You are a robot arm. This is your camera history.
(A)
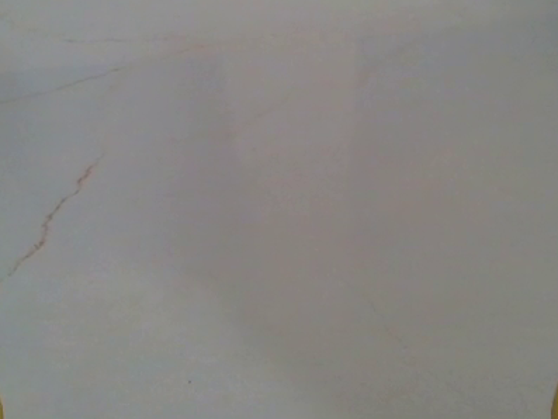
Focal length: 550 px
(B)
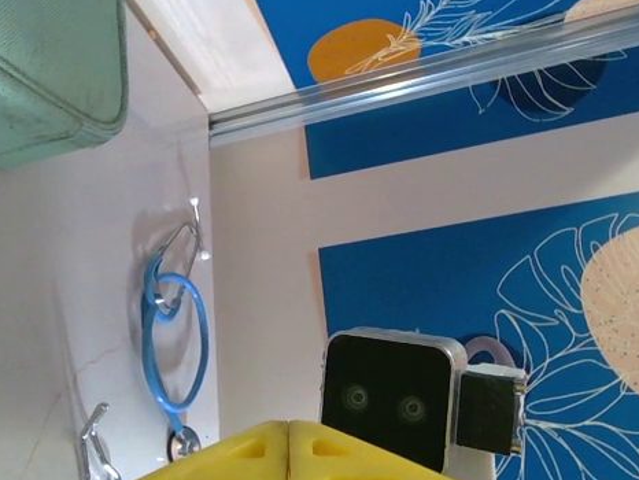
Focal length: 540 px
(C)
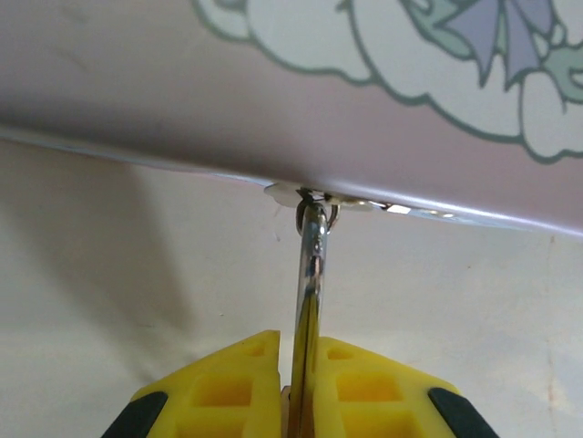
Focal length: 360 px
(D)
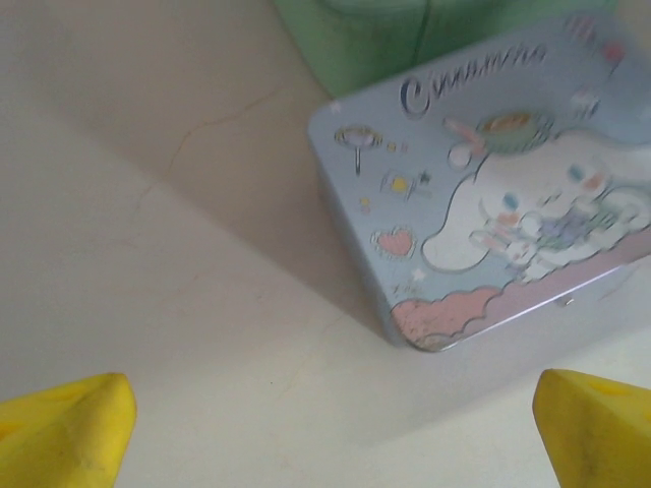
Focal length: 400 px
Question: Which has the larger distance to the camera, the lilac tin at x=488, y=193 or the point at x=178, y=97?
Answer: the point at x=178, y=97

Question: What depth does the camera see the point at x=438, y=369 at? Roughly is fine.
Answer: 233 mm

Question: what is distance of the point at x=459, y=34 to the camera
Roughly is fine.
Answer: 235 mm

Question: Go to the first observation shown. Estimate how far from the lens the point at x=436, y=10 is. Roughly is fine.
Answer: 292 mm

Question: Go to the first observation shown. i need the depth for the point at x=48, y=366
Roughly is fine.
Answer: 175 mm

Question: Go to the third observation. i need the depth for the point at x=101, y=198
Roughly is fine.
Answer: 92 mm

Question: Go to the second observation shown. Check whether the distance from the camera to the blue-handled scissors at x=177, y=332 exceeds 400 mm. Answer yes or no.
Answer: yes

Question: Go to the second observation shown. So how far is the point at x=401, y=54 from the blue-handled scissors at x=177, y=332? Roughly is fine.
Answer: 510 mm

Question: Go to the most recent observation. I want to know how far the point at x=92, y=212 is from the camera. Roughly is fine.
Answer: 269 mm

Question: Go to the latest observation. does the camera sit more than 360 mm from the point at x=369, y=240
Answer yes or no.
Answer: no

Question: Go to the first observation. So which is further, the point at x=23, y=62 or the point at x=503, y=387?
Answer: the point at x=23, y=62

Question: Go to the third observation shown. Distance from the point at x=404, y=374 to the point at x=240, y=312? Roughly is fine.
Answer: 55 mm

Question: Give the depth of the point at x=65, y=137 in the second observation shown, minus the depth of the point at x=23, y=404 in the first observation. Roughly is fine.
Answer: 144 mm

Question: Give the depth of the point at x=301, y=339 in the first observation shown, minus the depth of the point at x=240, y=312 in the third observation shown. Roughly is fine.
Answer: 67 mm

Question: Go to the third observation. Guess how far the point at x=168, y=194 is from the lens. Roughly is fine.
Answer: 98 mm

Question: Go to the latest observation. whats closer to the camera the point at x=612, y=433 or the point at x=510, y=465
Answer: the point at x=612, y=433

